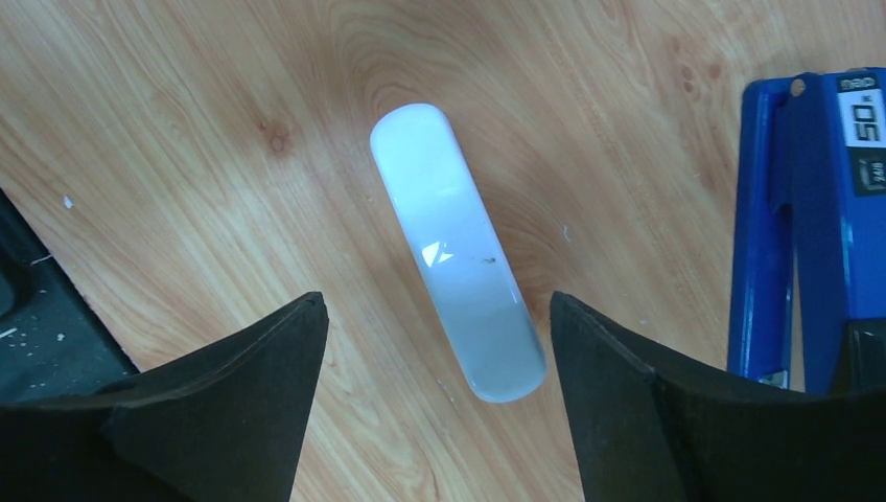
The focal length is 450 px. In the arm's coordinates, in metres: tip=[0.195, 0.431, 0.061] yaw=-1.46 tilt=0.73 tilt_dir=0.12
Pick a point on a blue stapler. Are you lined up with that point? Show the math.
Blue stapler: at (810, 204)
Where the gripper would land if it went straight down: (427, 274)
Offset right in the image: about 0.134 m
Offset up in the image: about 0.030 m
Image right, in the arm's axes = (cos(yaw), sin(yaw)) = (cos(-1.46), sin(-1.46)) = (0.111, -0.994)
Image up, in the arm's axes = (-sin(yaw), cos(yaw)) = (0.994, 0.111)
Move = offset right * image right + offset up * image up = 0.134 * (0.111, -0.994) + 0.030 * (0.994, 0.111) = (0.045, -0.130) m
Goal = tip + move = (0.195, 0.431) + (0.045, -0.130) = (0.240, 0.301) m
Distance to move = sqrt(0.045^2 + (-0.130)^2) = 0.138 m
Lined up (within 0.02 m)? 0.138 >= 0.02, so no
